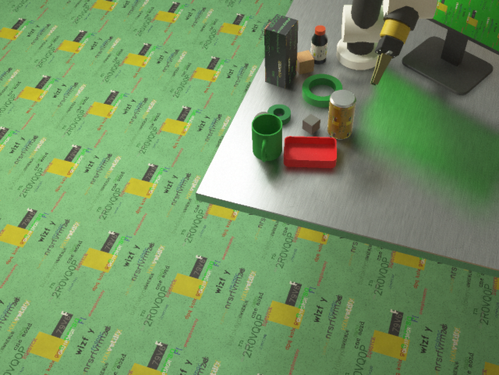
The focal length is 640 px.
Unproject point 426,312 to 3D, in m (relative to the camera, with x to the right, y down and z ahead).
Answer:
(0.580, 0.408, 2.086)

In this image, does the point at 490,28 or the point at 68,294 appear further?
the point at 68,294

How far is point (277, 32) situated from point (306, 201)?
464 millimetres

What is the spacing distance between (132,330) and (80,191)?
65.0 cm

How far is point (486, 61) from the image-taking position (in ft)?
6.091

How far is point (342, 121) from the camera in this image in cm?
162.2

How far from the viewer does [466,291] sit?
2.130 metres

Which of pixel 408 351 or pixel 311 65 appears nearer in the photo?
pixel 311 65

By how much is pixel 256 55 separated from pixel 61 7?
1.077 m

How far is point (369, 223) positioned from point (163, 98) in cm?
151.3

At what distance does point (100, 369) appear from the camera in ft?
6.550

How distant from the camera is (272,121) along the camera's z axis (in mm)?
1629

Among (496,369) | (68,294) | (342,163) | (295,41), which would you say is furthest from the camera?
(68,294)

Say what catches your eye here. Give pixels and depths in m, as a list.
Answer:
- tray [309, 151]: 1.650 m

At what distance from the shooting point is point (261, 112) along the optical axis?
66.10 inches

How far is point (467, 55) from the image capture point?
186.2 cm

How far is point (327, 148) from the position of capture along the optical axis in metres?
1.654

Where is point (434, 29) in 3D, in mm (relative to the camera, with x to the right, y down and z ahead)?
(571, -487, 1959)
